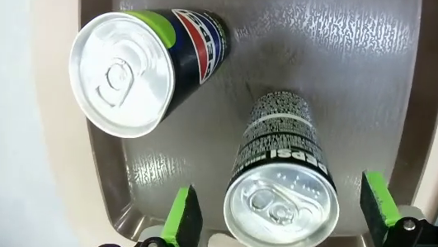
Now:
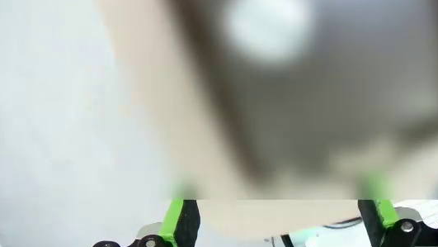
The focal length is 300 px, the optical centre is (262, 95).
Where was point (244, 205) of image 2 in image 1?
[112, 238]
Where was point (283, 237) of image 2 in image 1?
out of view
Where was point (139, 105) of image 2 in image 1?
[34, 92]
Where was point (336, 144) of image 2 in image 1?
[223, 223]
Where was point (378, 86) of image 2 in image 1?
hidden
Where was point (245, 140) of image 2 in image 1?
[124, 177]
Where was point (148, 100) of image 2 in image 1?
[42, 91]
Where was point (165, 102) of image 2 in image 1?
[57, 101]
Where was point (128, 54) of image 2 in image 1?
[38, 34]
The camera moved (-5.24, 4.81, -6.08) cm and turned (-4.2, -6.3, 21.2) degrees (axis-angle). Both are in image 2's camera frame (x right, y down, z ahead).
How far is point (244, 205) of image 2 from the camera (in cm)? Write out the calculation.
In image 1: (112, 238)
Lens distortion: too large to triangulate
Depth ≈ 39.0 cm
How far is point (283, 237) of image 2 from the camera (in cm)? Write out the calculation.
In image 1: out of view, so can't triangulate
Depth ≈ 56.2 cm
